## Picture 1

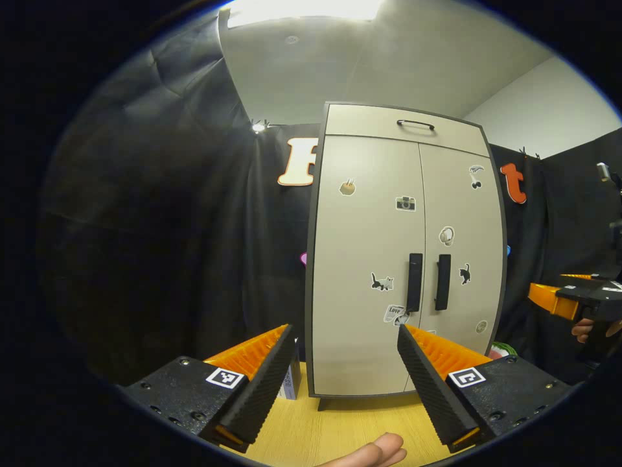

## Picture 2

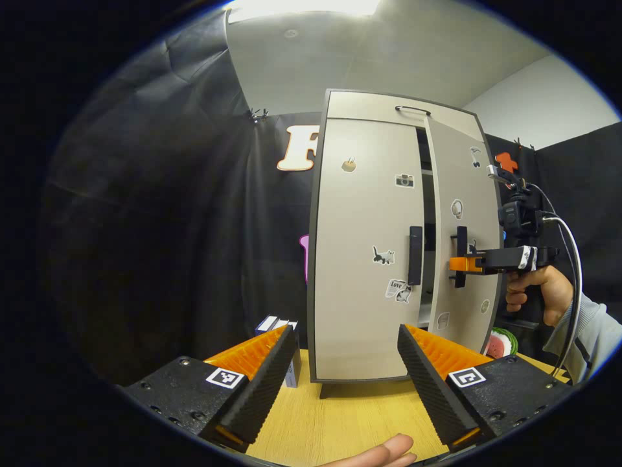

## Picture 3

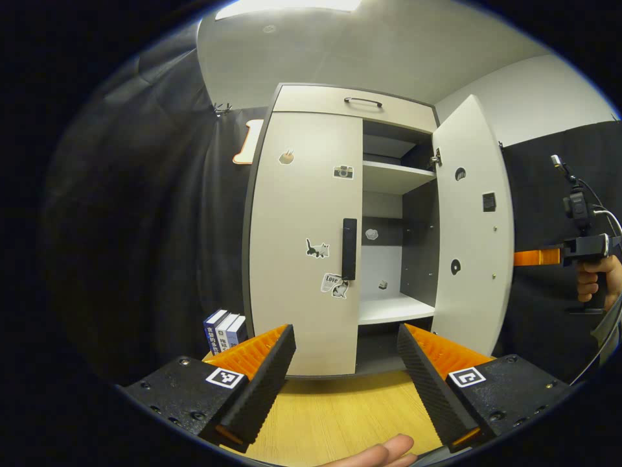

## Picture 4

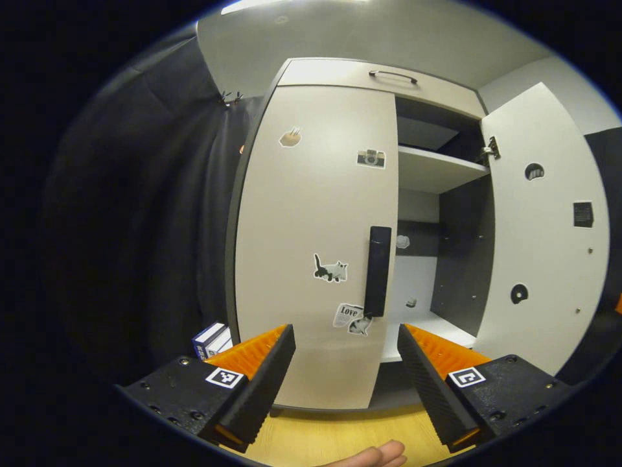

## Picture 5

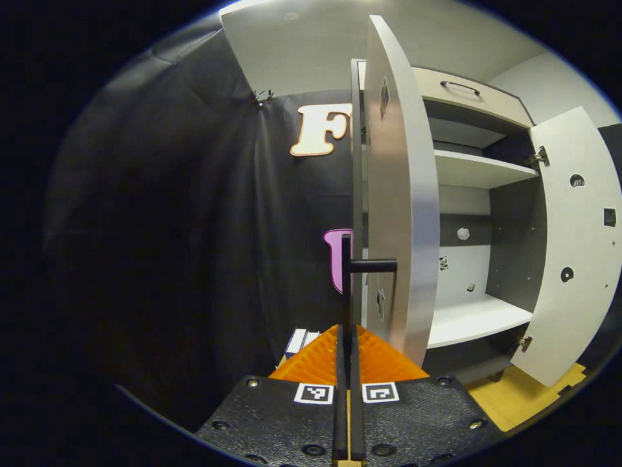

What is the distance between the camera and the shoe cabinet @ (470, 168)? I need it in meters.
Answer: roughly 0.376 metres
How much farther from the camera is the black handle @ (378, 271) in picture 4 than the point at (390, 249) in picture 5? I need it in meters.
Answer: 0.131 metres
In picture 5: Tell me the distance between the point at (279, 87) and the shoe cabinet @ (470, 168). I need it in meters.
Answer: roughly 1.048 metres
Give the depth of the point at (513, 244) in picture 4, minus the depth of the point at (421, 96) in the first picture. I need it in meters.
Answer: -1.503 metres
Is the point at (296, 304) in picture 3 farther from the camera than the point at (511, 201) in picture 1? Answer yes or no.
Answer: no
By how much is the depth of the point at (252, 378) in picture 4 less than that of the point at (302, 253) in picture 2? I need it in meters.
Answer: 0.855 metres
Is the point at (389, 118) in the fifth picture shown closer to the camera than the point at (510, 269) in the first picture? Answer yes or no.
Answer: yes
